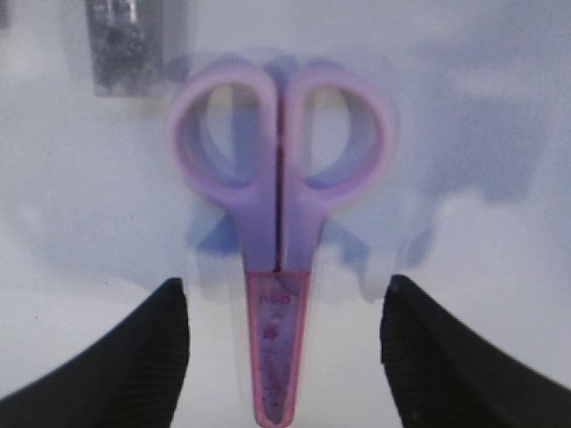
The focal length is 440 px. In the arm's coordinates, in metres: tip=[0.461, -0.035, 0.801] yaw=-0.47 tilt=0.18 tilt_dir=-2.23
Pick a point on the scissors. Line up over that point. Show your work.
Scissors: pixel (281, 231)
Spot straight below the gripper: (283, 285)
Error right in the image ≈ -0.001 m
Error up in the image ≈ 0.017 m
Image right, in the arm's axes = (cos(yaw), sin(yaw)) = (cos(-0.47), sin(-0.47)) = (0.892, -0.453)
Image up, in the arm's axes = (-sin(yaw), cos(yaw)) = (0.453, 0.892)
Move = error right × image right + error up × image up = -0.001 × (0.892, -0.453) + 0.017 × (0.453, 0.892) = (0.007, 0.016) m
Target = tip + move = (0.461, -0.035) + (0.007, 0.016) = (0.468, -0.019) m
Distance to move = √(0.007² + 0.016²) = 0.017 m
Lined up before the move (within 0.02 m)? 0.017 < 0.02, so yes
